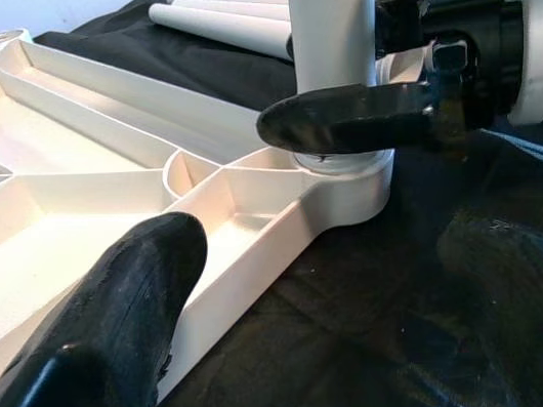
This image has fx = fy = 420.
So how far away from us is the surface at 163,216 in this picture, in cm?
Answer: 9.4 cm
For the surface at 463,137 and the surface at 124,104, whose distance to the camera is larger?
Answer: The surface at 124,104
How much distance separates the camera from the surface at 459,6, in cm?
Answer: 14.5 cm
